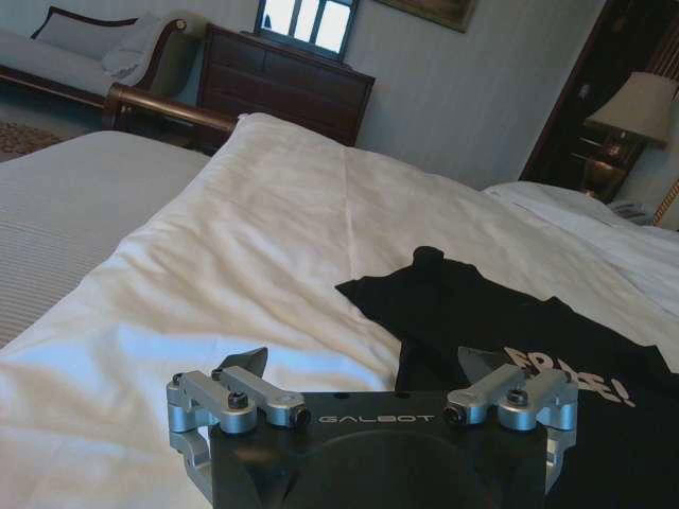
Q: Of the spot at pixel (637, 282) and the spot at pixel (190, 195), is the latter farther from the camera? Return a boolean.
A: false
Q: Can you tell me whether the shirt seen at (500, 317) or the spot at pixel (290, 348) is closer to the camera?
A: the spot at pixel (290, 348)
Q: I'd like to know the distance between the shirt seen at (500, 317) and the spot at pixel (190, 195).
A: 53.7cm
